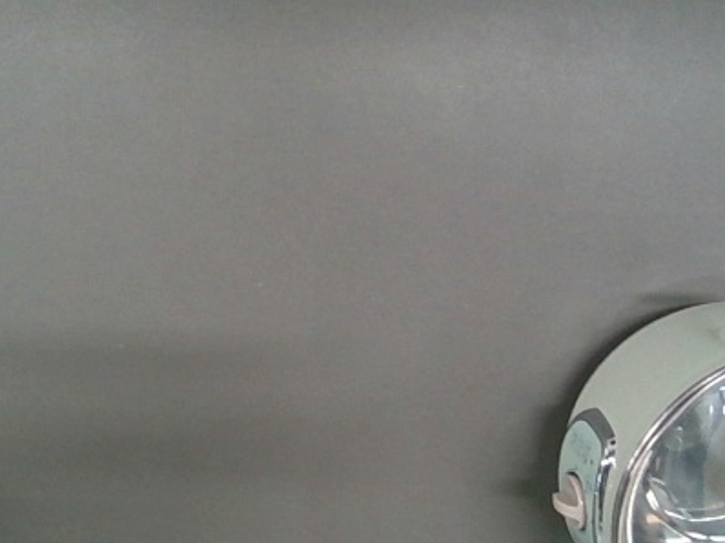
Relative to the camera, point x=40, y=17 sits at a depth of 52 centimetres.
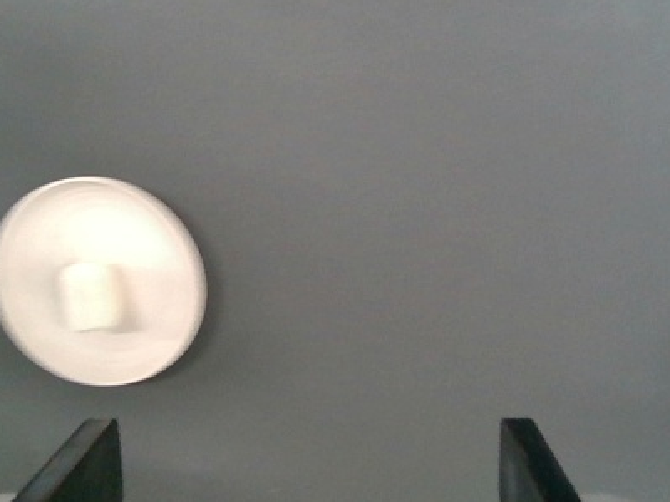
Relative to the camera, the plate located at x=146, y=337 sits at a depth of 62 centimetres.
